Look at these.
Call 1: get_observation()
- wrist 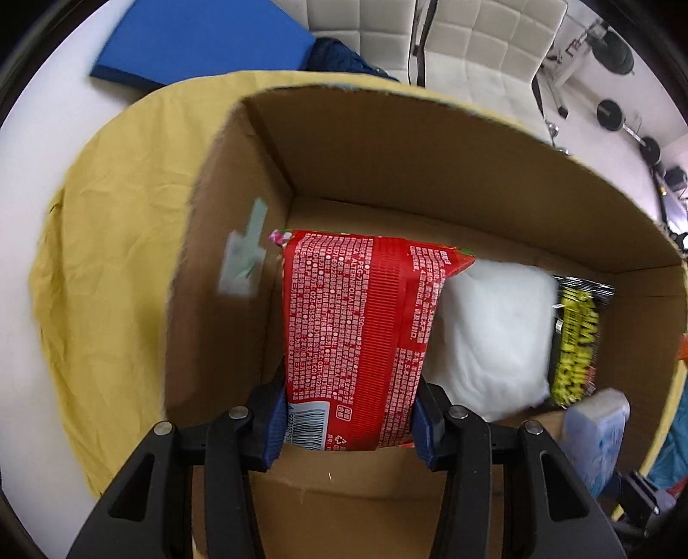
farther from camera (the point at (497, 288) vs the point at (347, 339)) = point at (497, 288)
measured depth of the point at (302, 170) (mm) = 149
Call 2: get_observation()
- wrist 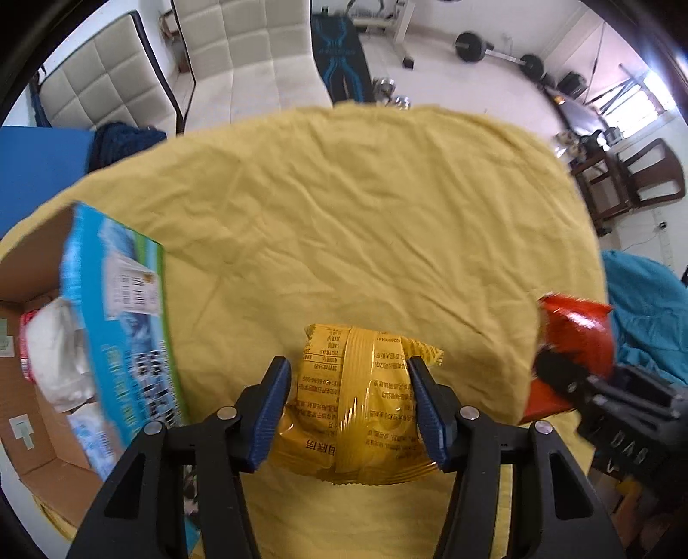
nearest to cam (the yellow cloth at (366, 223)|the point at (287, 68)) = yellow cloth at (366, 223)
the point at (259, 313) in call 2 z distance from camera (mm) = 197
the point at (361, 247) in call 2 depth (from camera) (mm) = 216
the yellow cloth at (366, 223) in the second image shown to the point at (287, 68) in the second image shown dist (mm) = 772
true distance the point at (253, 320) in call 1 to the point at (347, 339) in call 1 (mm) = 92
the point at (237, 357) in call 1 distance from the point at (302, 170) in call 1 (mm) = 119
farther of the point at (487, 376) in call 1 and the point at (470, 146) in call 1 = point at (487, 376) in call 1
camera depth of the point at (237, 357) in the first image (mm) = 139
